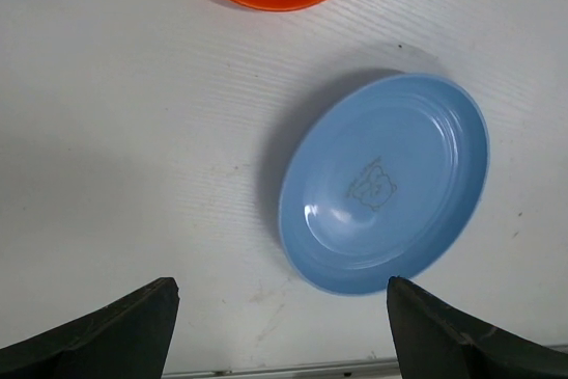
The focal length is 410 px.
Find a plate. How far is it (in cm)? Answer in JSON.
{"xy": [386, 176], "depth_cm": 34.9}
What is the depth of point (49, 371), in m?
0.074
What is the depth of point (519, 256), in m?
0.488
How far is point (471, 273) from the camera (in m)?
0.470
